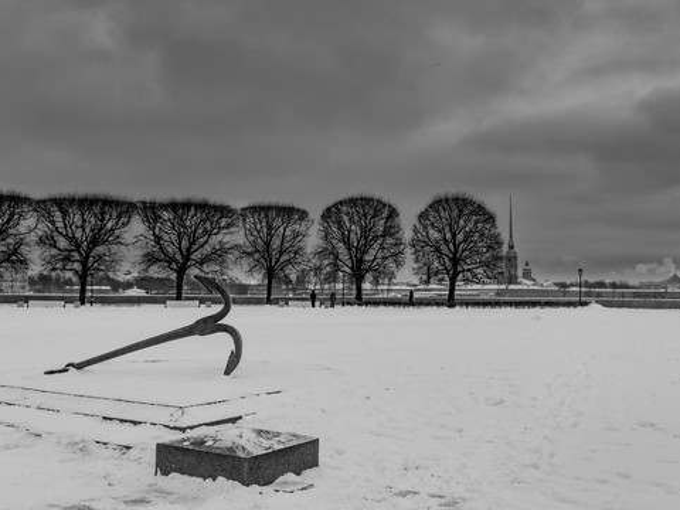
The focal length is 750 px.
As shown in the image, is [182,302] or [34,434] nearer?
[34,434]

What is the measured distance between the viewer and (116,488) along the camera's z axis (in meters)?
6.62

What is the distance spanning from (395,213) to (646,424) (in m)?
49.5

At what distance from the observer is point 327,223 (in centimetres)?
5905

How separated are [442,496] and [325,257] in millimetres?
51460

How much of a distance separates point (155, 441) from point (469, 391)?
553cm

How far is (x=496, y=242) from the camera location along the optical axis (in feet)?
187

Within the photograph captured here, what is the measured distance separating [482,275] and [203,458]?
52.3m

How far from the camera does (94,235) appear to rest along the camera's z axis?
172 ft

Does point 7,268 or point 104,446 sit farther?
point 7,268

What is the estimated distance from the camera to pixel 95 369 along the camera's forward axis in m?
13.4

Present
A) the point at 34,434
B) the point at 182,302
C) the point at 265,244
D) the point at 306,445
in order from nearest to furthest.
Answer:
1. the point at 306,445
2. the point at 34,434
3. the point at 182,302
4. the point at 265,244

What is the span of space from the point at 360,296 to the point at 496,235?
1155 cm

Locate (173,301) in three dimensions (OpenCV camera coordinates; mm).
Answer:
(-11447, 3170, 51724)

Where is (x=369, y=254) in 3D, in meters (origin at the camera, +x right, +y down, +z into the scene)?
(2.27, -0.05, 58.15)

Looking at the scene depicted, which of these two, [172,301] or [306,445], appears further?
[172,301]

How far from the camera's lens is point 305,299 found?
2623 inches

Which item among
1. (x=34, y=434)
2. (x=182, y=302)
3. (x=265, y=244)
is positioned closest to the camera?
(x=34, y=434)

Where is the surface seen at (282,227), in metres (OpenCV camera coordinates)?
(-4.51, -2.18, 58.93)

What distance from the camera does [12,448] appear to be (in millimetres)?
8246

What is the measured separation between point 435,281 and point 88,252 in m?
27.6

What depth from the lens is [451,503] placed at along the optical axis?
20.4 feet

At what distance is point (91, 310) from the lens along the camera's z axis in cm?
4295
